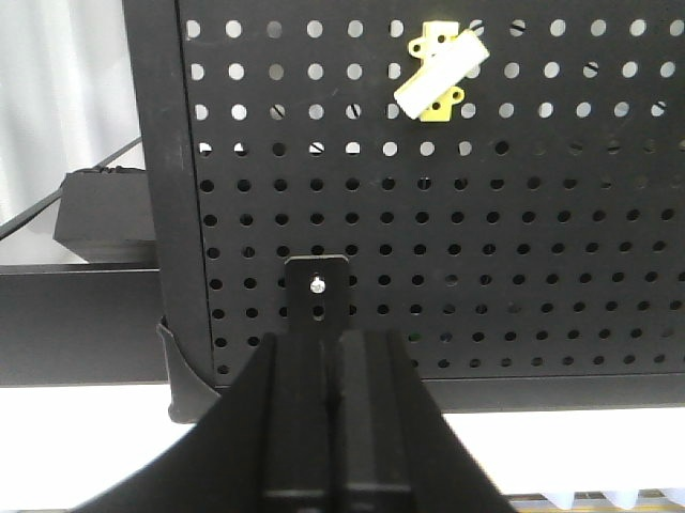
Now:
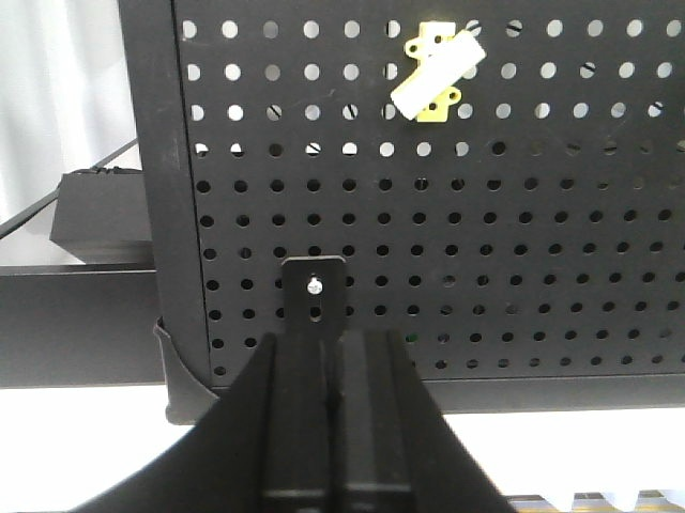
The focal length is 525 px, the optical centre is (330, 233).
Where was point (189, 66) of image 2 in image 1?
[193, 66]
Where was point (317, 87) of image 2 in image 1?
[320, 86]
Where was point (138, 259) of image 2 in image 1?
[141, 258]
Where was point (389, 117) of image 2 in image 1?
[391, 116]
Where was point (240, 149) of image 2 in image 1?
[243, 148]
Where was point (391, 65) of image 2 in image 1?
[394, 65]
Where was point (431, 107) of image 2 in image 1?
[435, 106]
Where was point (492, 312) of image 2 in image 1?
[495, 311]
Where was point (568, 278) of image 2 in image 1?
[571, 277]
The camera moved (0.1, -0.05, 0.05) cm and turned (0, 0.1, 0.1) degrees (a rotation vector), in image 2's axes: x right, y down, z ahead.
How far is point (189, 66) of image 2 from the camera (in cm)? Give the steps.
Match in image 1: (193, 66)
Lens distortion: small
Without the rotation = (193, 66) rotated by (0, -0.1, -0.1) degrees = (192, 66)
Parallax in x = 192 - 189 = 3 px, too small to triangulate
Depth: about 21.4 cm
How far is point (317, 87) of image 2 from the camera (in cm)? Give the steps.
Match in image 1: (320, 86)
Lens distortion: small
Without the rotation = (320, 86) rotated by (0, -0.1, -0.1) degrees = (319, 86)
Parallax in x = 319 - 317 = 2 px, too small to triangulate
Depth: about 21.5 cm
